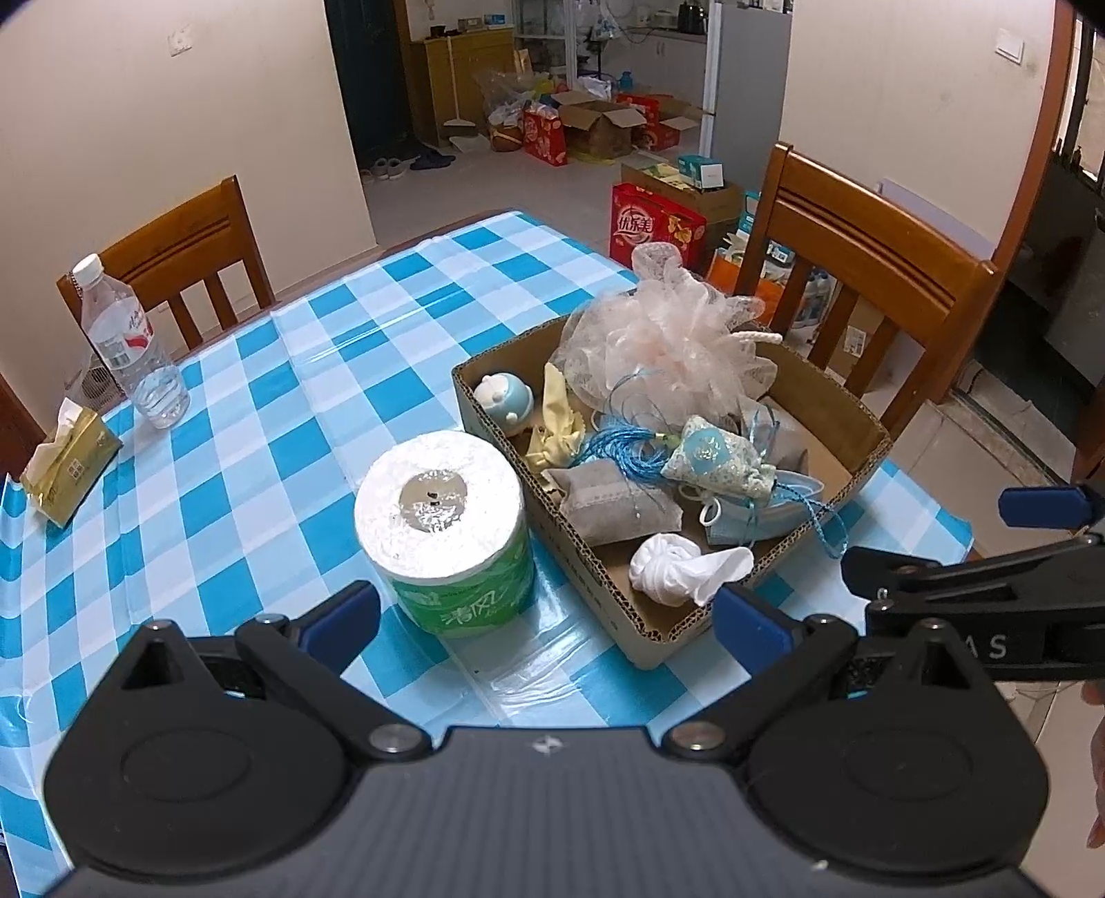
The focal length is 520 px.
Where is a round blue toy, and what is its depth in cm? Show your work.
Position in the image: (504, 397)
Endpoints: (486, 375), (527, 422)
Apparent size = √((527 - 486)² + (422 - 375)²) = 62 px
Actual size ≈ 4.8 cm
Distance = focal length · actual size / apparent size = 520 · 4.8 / 62 = 40.3 cm
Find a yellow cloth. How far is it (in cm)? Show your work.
Position in the image: (554, 444)
Endpoints: (543, 418), (584, 427)
Apparent size = √((584 - 543)² + (427 - 418)²) = 42 px
Actual size ≈ 3.2 cm
Distance = focal length · actual size / apparent size = 520 · 3.2 / 42 = 39.6 cm
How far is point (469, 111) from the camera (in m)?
3.106
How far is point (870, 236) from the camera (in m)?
0.570
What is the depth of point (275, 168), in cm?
156.2
